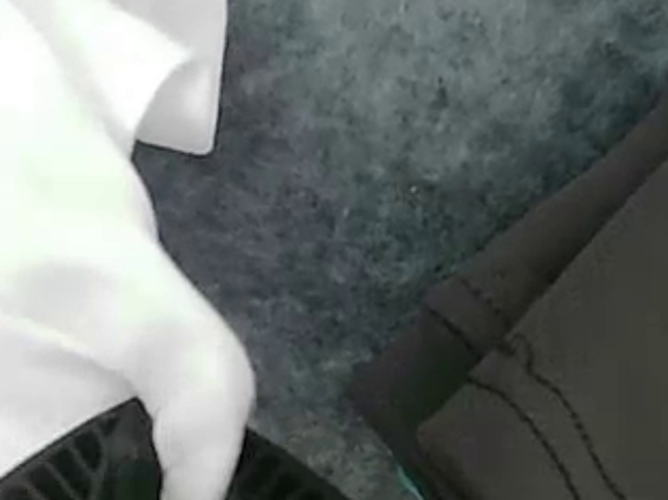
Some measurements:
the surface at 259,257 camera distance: 17.3 centimetres
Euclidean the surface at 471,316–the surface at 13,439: 7.5 centimetres
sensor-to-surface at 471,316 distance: 15.2 centimetres
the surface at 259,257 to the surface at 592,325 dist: 6.0 centimetres
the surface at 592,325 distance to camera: 14.2 centimetres
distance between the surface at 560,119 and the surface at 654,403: 5.9 centimetres
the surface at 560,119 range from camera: 18.2 centimetres
